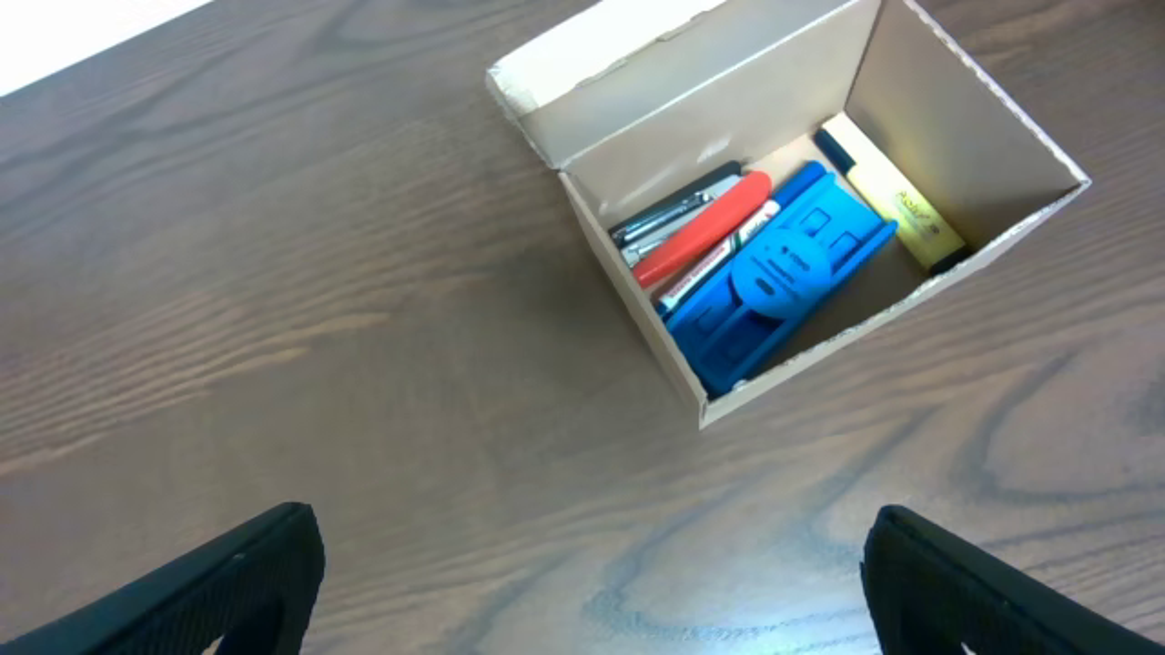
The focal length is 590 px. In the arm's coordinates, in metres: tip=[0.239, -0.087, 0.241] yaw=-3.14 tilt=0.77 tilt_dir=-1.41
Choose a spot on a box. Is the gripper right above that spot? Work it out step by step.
Box: pixel (665, 88)
Spot straight below the gripper: (654, 521)
Gap right in the image ≈ 0.015 m
Gap up in the image ≈ 0.203 m
Image right, in the arm's axes = (cos(yaw), sin(yaw)) = (cos(-3.14), sin(-3.14)) = (-1.000, -0.002)
Image up, in the arm's axes = (-sin(yaw), cos(yaw)) = (0.002, -1.000)
Move = gap right × image right + gap up × image up = 0.015 × (-1.000, -0.002) + 0.203 × (0.002, -1.000) = (-0.015, -0.203) m
Goal = tip + move = (0.239, -0.087) + (-0.015, -0.203) = (0.224, -0.290) m
Distance to move = √((-0.015)² + (-0.203)²) = 0.204 m
Lined up (within 0.02 m)? 0.204 ≥ 0.02, so no
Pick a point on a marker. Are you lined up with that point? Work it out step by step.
Marker: pixel (747, 197)
Spot straight below the gripper: (654, 521)
Gap right in the image ≈ 0.062 m
Gap up in the image ≈ 0.189 m
Image right, in the arm's axes = (cos(yaw), sin(yaw)) = (cos(-3.14), sin(-3.14)) = (-1.000, -0.002)
Image up, in the arm's axes = (-sin(yaw), cos(yaw)) = (0.002, -1.000)
Move = gap right × image right + gap up × image up = 0.062 × (-1.000, -0.002) + 0.189 × (0.002, -1.000) = (-0.062, -0.189) m
Goal = tip + move = (0.239, -0.087) + (-0.062, -0.189) = (0.177, -0.276) m
Distance to move = √((-0.062)² + (-0.189)²) = 0.199 m
Lined up (within 0.02 m)? 0.199 ≥ 0.02, so no
